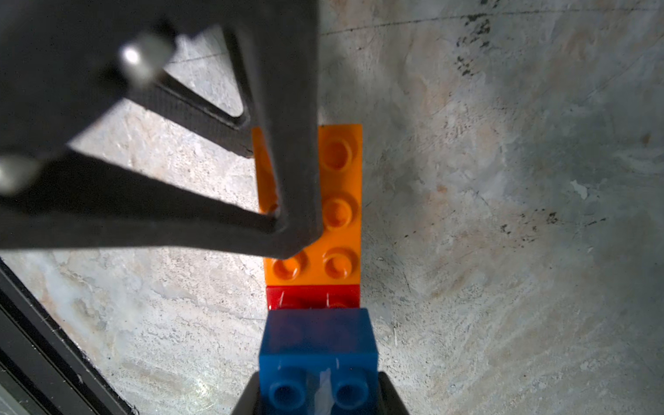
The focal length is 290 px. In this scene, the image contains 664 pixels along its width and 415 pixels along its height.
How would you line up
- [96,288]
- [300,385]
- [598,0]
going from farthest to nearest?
[96,288] → [598,0] → [300,385]

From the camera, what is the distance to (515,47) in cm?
13.7

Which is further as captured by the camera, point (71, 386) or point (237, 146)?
point (71, 386)

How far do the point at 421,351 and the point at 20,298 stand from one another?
235 millimetres

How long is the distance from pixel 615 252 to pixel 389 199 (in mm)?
121

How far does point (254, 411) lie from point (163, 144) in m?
0.122

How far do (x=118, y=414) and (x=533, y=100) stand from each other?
0.945ft

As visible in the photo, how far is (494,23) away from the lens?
13.5cm

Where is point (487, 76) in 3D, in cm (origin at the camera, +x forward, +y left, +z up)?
(14.0, -6.9, 5.4)

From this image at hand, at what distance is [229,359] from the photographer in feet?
0.557

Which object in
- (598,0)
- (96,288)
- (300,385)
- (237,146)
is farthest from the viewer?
(96,288)

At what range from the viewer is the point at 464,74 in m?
0.139

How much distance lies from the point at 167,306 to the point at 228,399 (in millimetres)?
69

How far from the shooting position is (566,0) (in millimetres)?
134

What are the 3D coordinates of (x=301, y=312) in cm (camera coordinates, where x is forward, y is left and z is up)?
(8.8, 0.9, -3.0)

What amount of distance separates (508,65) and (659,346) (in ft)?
0.572

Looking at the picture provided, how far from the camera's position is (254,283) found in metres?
0.159

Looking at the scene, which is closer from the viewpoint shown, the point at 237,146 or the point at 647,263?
the point at 237,146

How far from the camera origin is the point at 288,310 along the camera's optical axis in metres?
0.088

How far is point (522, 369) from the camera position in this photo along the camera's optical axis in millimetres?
177

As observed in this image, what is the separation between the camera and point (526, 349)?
0.572 ft

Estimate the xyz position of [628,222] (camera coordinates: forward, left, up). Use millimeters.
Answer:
(158, -148, -8)

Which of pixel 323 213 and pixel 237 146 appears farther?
pixel 237 146
